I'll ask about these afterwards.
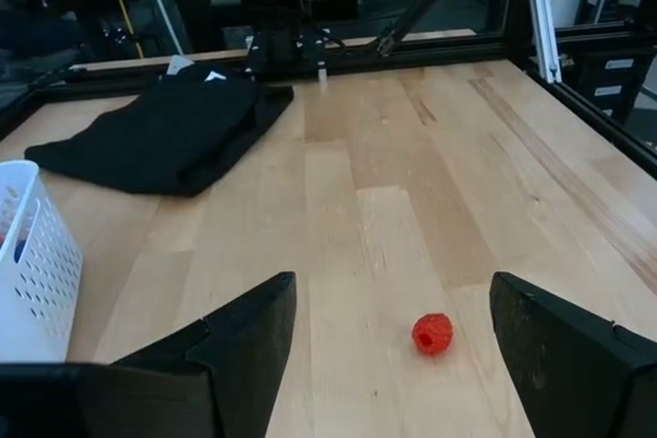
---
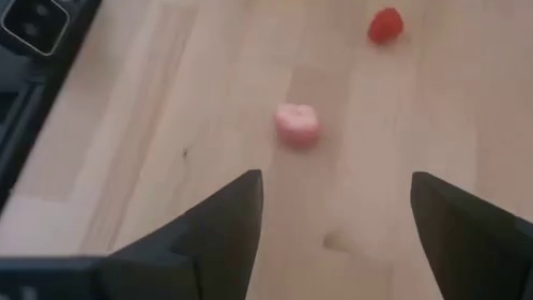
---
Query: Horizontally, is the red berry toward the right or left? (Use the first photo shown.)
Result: Right.
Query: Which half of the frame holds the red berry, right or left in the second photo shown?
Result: Right.
